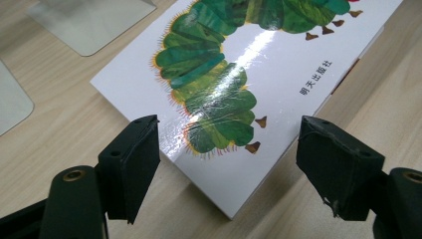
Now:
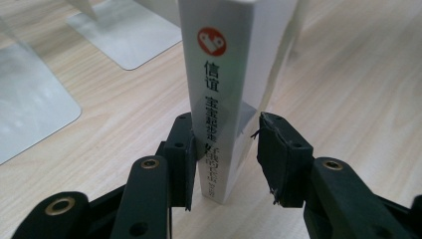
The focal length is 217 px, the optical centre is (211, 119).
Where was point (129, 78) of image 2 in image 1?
[87, 65]
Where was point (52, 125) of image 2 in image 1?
[2, 126]
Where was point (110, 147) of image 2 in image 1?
[60, 144]
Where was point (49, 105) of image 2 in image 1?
[1, 104]
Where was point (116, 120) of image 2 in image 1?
[69, 114]
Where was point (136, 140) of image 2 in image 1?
[88, 134]
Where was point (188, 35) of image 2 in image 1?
moved
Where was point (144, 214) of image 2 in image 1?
on the gripper
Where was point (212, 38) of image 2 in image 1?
moved
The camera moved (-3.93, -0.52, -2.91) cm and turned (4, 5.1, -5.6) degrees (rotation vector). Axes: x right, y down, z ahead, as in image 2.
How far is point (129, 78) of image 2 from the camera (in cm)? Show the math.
Same point in image 1: (87, 65)
Lens distortion: small
Without the rotation = (87, 65) rotated by (-4, -5.1, 5.6) degrees = (68, 65)
Shift in x = 68 - 129 = -61 px
Pixels from centre = 68 - 211 = -143 px
Depth = (focal length × move right - pixels from centre × move ahead) / shift = (217 × (-3.93) - (-143) × (-2.91)) / (-61) = (-852.81 - 416.13) / (-61) = -1268.94 / (-61) = 20.8 cm
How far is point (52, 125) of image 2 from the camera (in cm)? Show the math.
Same point in image 1: (2, 126)
Lens distortion: small
Without the rotation = (2, 126) rotated by (-4, -5.1, 5.6) degrees = (-40, 119)
Shift in x = -40 - 52 = -92 px
Pixels from centre = -40 - 211 = -251 px
Depth = (focal length × move right - pixels from centre × move ahead) / shift = (217 × (-3.93) - (-251) × (-2.91)) / (-92) = (-852.81 - 730.41) / (-92) = -1583.22 / (-92) = 17.2 cm
